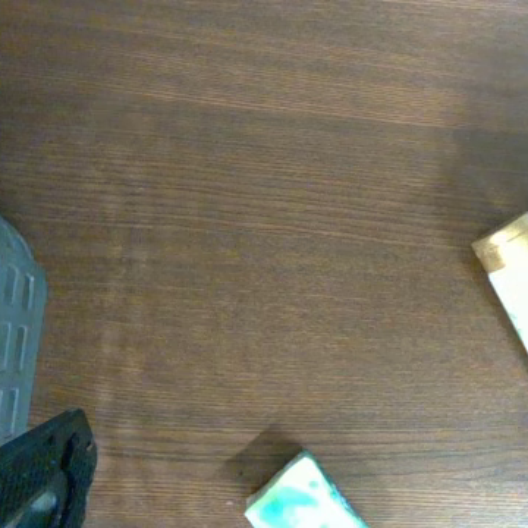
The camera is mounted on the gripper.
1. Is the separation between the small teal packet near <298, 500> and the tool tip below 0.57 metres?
yes
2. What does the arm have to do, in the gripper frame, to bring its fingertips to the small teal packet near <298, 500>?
left by 0.021 metres, down by 0.193 metres and forward by 0.132 metres
